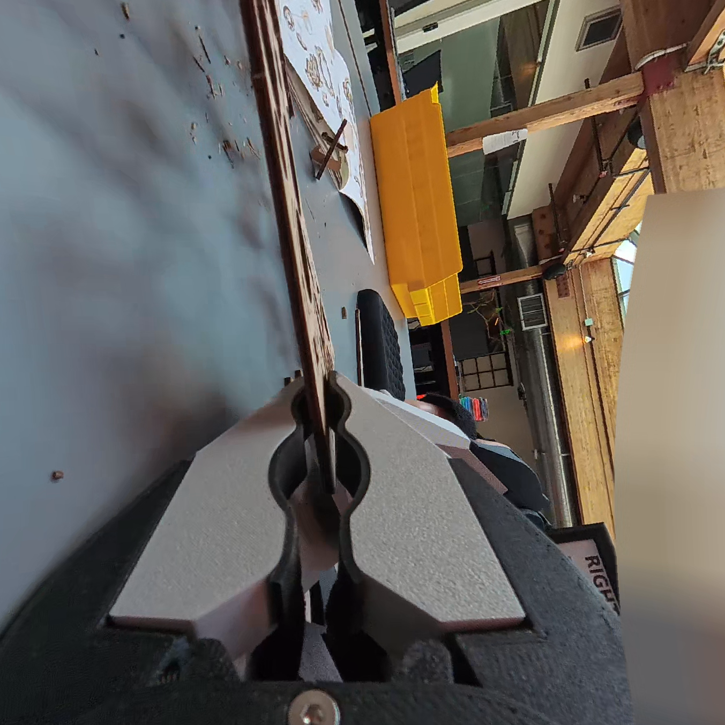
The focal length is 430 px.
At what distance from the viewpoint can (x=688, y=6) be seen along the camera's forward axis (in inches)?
180.58

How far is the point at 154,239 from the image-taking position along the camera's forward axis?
0.116 meters

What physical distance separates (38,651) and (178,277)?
0.096 meters

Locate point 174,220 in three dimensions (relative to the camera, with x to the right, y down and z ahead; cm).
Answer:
(-5.5, -4.0, 12.7)

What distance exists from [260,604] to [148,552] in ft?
0.072

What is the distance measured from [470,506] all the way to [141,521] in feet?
0.205

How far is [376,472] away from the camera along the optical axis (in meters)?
0.090

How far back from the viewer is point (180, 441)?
10.9 centimetres

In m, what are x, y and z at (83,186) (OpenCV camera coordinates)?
(-0.061, -0.037, 0.094)

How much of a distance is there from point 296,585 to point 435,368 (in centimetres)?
189.7

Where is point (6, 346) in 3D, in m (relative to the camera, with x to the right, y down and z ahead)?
(-0.060, -0.002, 0.068)

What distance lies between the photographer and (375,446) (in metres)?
0.099

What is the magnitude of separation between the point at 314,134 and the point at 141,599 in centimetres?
31.8

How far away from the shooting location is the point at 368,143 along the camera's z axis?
648 mm

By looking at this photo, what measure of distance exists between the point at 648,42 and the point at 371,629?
5997mm

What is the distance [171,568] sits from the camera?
0.066 meters

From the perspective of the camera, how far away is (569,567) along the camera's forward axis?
0.071m

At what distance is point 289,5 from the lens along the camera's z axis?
0.932ft
